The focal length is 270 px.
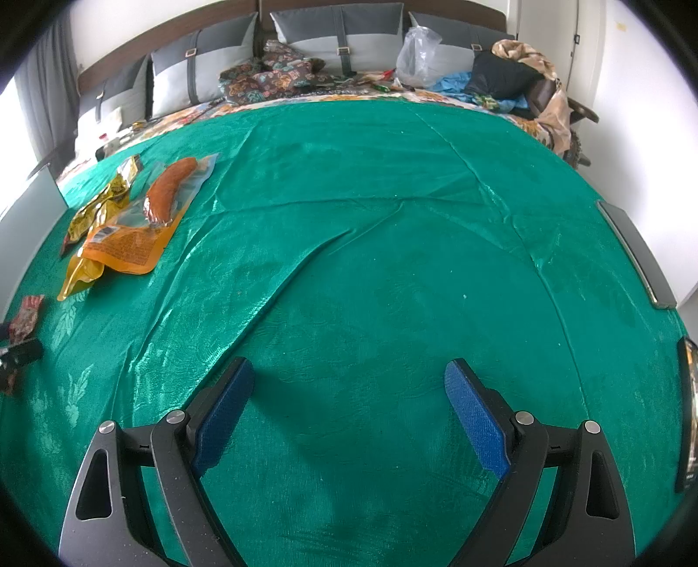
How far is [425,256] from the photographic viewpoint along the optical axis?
0.17m

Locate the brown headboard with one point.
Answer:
(114, 60)

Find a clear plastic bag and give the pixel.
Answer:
(416, 57)

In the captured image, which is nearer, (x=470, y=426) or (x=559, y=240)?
(x=470, y=426)

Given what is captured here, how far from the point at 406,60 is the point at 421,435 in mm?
1296

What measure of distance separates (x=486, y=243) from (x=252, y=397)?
0.18 metres

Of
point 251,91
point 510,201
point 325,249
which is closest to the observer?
point 325,249

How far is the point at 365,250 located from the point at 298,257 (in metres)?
0.04

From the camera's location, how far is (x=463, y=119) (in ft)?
1.24

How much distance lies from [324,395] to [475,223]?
16.4cm

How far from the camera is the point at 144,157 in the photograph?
327mm

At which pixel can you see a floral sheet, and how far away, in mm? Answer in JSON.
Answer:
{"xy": [436, 97], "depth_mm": 781}

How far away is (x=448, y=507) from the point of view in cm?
7.9

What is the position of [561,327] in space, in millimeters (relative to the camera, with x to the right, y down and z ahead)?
(137, 25, 129)

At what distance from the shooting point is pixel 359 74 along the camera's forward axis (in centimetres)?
82.3

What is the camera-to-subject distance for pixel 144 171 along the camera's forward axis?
28.6 cm

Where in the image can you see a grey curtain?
[47, 87]

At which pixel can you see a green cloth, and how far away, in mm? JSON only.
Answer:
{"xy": [392, 271], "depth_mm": 158}

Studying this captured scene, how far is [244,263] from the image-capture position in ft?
0.54

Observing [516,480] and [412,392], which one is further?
[412,392]

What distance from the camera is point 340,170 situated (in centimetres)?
23.3

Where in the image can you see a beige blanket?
(559,120)

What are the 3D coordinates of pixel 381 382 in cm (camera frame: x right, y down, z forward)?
(1.7, 4.3, 11.8)
